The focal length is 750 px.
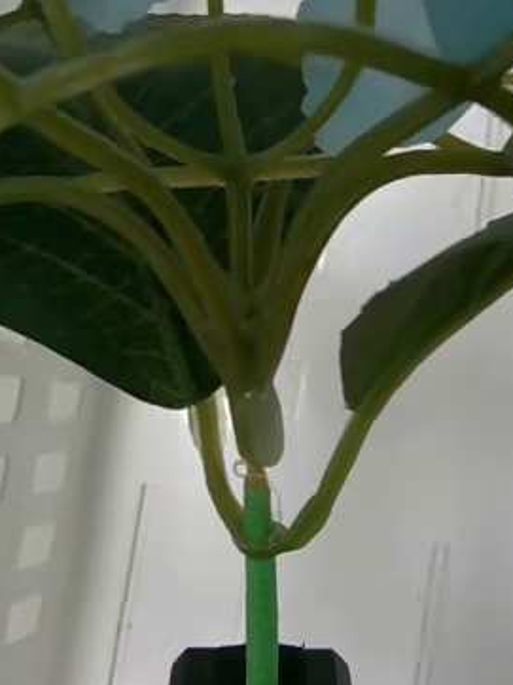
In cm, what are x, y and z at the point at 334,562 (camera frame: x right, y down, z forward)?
(2.7, 7.7, 26.5)

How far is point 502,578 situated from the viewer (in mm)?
253

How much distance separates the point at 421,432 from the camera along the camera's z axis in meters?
0.263

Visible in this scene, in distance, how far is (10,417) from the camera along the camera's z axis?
9.32 inches

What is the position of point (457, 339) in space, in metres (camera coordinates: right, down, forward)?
(0.072, -0.001, 0.265)

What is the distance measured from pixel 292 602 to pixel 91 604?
0.245ft

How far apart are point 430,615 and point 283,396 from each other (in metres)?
0.090

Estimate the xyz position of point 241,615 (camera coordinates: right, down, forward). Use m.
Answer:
(-0.005, 0.097, 0.269)

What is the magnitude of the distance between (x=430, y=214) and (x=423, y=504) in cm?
10.4

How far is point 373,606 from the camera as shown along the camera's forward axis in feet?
0.855

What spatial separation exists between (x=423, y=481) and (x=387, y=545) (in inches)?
1.01

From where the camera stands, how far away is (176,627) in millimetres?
273

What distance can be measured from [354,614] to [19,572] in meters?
0.115

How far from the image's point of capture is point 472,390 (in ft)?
0.855

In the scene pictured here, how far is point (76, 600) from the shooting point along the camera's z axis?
0.279 meters

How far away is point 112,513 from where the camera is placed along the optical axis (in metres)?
0.282

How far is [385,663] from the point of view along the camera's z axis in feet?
0.846
